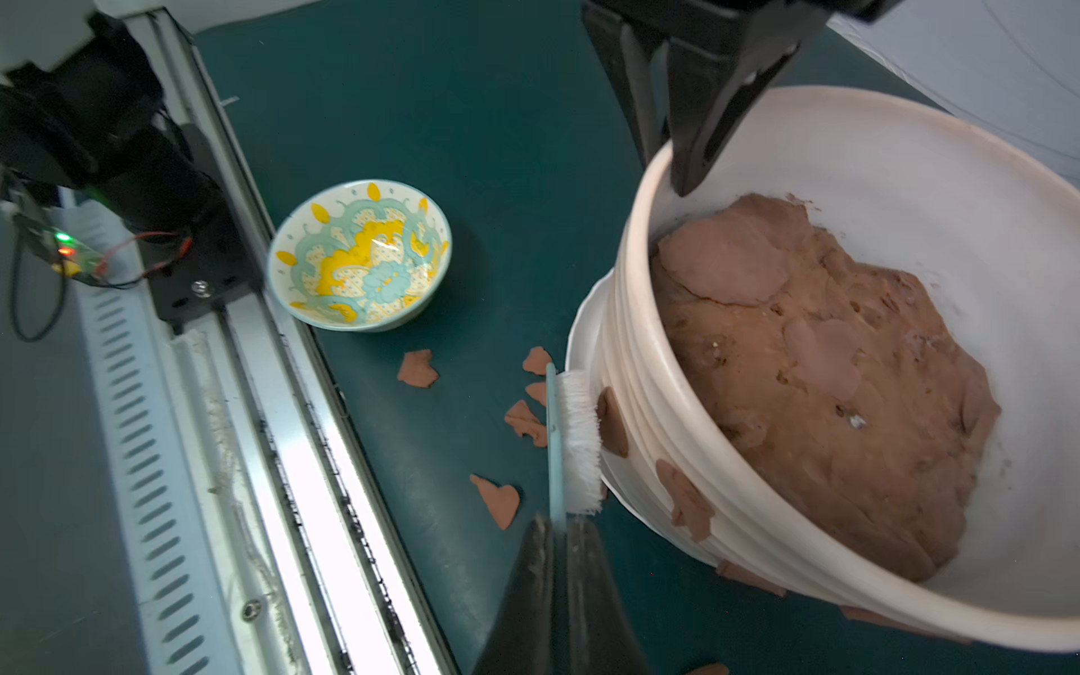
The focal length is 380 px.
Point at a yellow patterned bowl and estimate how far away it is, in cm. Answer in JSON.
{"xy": [361, 247], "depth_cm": 33.1}
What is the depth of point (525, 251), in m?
0.35
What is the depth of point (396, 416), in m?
0.29
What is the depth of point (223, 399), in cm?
28.2
